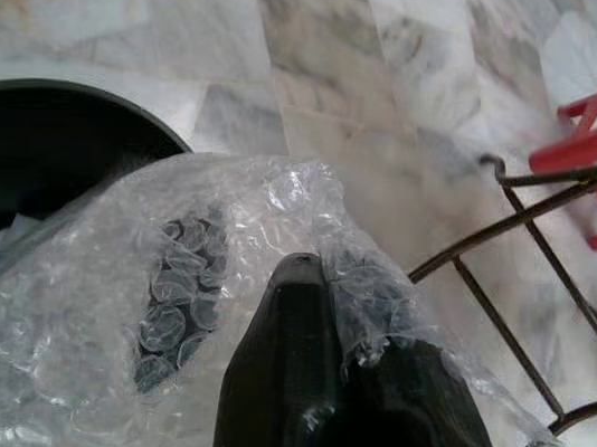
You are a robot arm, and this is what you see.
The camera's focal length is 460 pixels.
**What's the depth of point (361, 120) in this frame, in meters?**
Around 0.985 m.

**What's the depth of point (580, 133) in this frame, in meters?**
Around 1.235 m.

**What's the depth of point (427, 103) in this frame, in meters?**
Around 1.103 m.

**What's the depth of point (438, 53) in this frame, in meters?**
Around 1.172 m.

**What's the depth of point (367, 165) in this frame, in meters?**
Around 0.959 m.

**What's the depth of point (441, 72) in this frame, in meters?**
Around 1.158 m.

